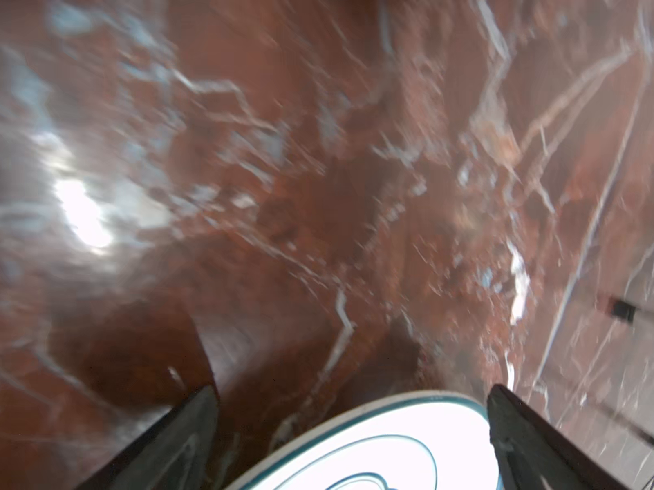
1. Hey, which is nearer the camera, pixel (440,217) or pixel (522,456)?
pixel (522,456)
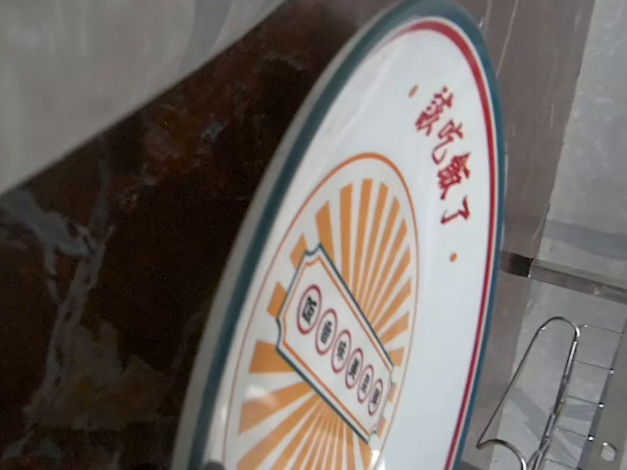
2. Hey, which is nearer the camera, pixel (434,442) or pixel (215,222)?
pixel (215,222)
